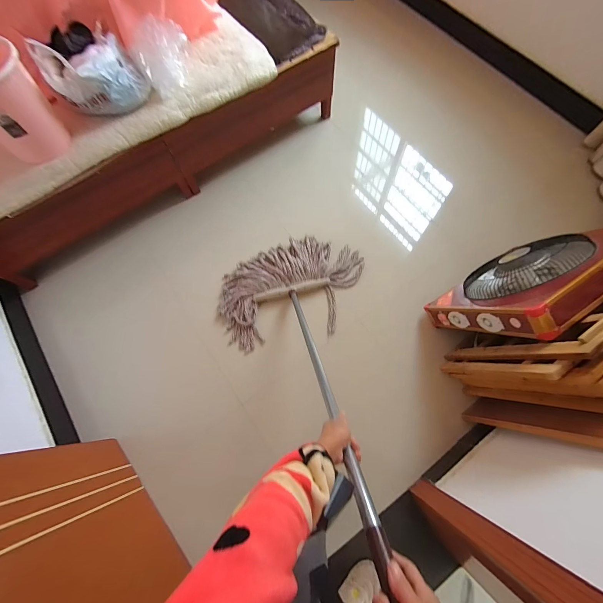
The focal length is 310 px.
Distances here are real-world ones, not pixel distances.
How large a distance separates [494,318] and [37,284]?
194.2 cm

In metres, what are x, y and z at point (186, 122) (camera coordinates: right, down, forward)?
(-0.484, -0.756, 1.295)

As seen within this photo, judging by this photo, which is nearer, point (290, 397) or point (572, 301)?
point (572, 301)

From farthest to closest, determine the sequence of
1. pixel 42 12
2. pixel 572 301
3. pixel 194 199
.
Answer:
pixel 194 199 > pixel 42 12 > pixel 572 301

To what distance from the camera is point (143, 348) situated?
1487mm

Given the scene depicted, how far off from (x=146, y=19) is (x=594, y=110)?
222.4cm

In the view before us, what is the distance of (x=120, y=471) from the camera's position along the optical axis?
113.9 centimetres

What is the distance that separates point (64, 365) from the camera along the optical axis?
4.739ft

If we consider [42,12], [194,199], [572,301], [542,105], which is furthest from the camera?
[542,105]

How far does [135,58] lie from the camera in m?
1.23

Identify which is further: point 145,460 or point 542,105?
point 542,105

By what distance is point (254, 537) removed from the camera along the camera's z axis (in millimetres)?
298

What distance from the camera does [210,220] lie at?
1.68m

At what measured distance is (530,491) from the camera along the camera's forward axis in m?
0.79

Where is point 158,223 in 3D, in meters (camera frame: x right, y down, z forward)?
(-0.734, -0.399, 1.575)

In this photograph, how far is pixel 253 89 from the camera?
1336 millimetres

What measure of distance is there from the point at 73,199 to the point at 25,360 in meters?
0.69

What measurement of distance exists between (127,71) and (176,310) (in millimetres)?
997

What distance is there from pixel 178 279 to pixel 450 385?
4.464 feet

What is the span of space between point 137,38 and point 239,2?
0.62m

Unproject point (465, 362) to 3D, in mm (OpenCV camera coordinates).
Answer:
(623, 233, 1165)

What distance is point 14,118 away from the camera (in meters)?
1.01

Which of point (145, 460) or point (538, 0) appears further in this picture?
point (538, 0)
